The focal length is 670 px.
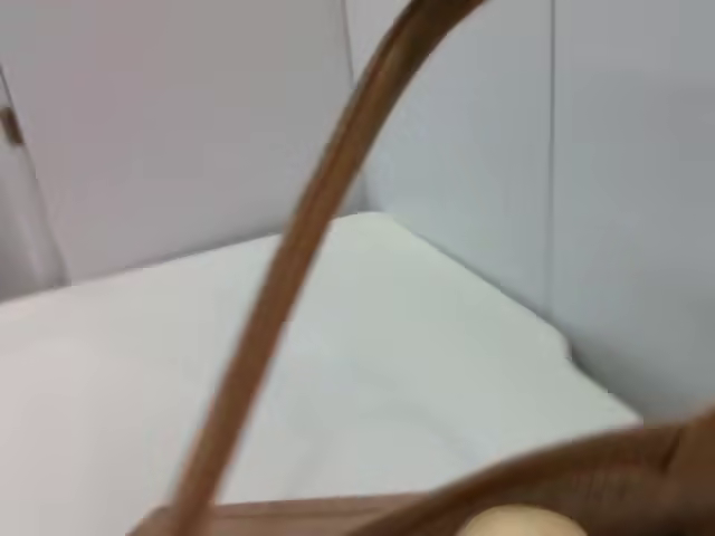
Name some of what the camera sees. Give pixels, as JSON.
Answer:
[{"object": "bag handle", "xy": [303, 247]}]

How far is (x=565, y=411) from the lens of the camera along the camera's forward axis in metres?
0.499

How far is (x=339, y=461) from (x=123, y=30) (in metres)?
0.550

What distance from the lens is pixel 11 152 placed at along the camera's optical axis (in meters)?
0.773

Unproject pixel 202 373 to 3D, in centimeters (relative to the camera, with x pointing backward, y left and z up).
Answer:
(-61.6, 14.7, -9.4)

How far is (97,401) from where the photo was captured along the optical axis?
59.6 cm

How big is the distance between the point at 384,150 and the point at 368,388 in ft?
1.169

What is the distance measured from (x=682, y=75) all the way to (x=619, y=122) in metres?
0.061

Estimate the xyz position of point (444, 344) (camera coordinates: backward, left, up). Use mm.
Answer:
(-598, -70, -66)

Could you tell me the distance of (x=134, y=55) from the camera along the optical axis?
30.39 inches

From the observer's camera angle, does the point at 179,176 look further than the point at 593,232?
Yes

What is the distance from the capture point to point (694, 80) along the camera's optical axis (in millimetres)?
410

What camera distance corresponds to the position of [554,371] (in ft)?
1.787

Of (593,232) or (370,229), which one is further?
(370,229)

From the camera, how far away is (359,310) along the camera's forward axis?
2.209ft

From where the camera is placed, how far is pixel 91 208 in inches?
32.30

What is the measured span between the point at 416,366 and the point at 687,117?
280 millimetres
